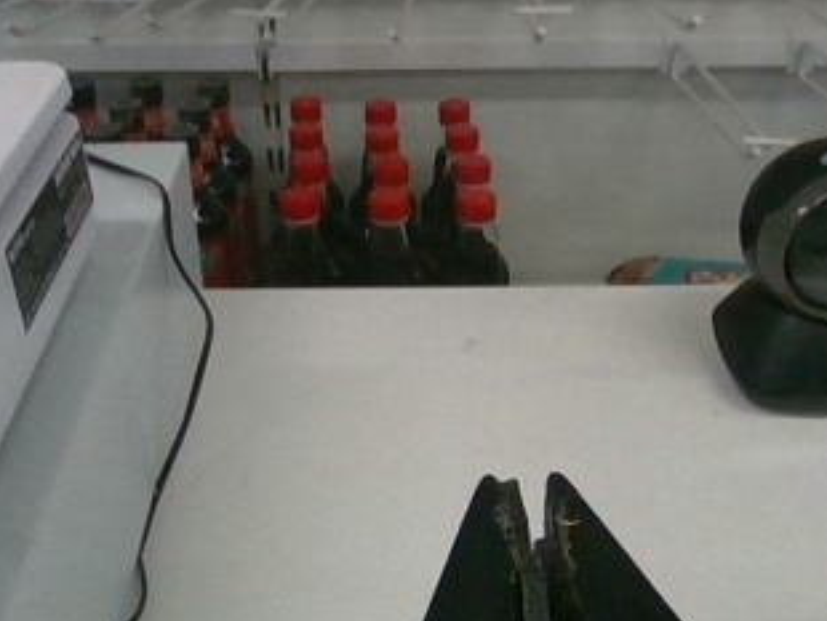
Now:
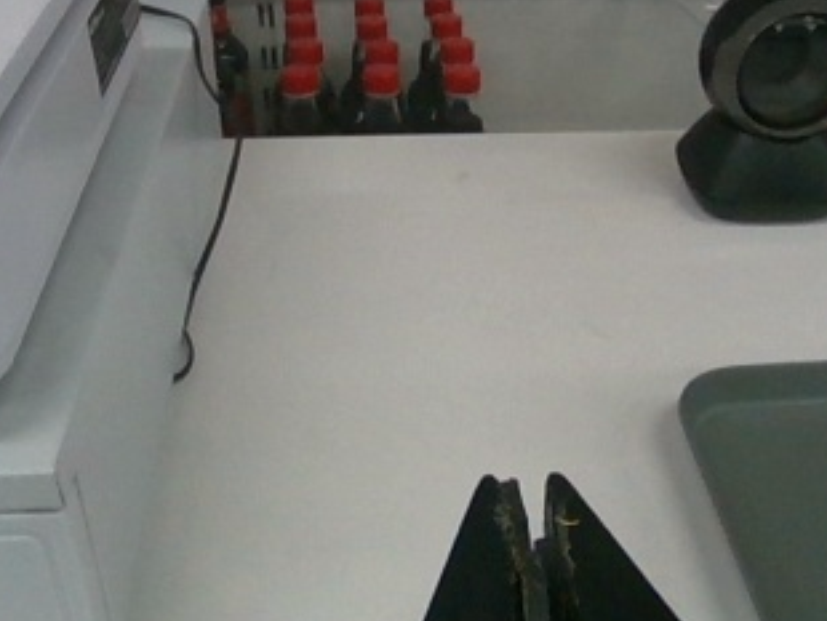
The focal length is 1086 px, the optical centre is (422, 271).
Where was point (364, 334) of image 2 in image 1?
[347, 565]
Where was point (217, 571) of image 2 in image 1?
out of view
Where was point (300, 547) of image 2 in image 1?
out of view
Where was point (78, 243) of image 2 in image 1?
out of view
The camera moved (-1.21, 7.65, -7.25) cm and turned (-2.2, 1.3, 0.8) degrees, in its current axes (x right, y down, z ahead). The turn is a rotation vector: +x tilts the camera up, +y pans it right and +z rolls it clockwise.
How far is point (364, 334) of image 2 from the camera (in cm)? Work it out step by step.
Match in image 1: (347, 565)
Lens distortion: small
Corrected for the turn = (347, 565) rotated by (2.2, -1.3, -0.8) degrees = (327, 522)
Parallax in y = 522 − 334 = 188 px
Pixels from centre = 522 − 271 = 251 px
Depth = (focal length × move down − pixels from centre × move ahead) ÷ parallax = (1086 × 7.65 − 251 × (-7.25)) ÷ 188 = (8307.9 − (-1819.75)) ÷ 188 = 10127.65 ÷ 188 = 53.9 cm
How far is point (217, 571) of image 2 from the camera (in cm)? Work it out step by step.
Match in image 1: out of view, so can't triangulate
Depth ≈ 40.1 cm
